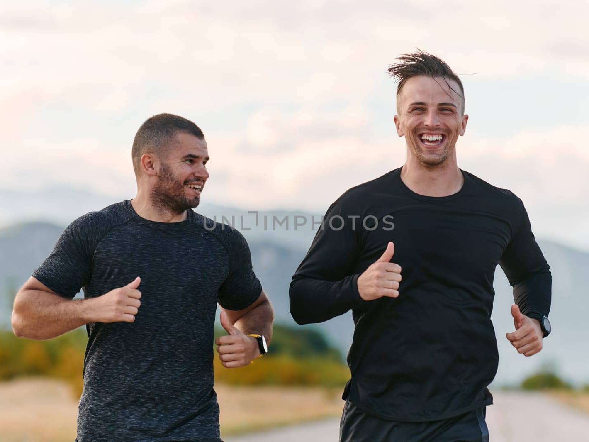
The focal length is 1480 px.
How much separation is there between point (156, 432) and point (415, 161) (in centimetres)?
173

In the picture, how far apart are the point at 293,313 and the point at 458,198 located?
92cm

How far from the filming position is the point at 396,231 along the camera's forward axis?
21.2ft

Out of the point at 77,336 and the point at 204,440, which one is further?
the point at 77,336

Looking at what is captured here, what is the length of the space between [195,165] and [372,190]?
2.73 feet

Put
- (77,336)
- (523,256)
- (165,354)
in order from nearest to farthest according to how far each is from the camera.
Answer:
1. (165,354)
2. (523,256)
3. (77,336)

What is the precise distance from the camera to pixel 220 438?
6.33m

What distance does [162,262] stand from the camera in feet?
20.6

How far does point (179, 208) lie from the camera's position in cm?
643

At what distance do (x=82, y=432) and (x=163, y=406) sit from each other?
0.37 m

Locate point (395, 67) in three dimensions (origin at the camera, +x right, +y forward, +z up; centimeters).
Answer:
(48, 706, 73)

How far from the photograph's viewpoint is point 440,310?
632cm

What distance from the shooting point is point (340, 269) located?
661 cm

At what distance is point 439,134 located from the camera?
662 cm

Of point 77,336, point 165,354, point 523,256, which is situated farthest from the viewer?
point 77,336

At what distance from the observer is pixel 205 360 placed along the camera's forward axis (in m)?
6.30

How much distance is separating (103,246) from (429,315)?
1.41m

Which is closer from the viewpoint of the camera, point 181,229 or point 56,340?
point 181,229

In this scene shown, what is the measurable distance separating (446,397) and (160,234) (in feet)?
4.61

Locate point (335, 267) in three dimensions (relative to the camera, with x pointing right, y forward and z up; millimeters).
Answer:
(181, 6578, -204)

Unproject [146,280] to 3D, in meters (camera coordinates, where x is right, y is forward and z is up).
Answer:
(-0.62, 6.20, -0.25)

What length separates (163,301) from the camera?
244 inches

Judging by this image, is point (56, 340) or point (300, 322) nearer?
point (300, 322)
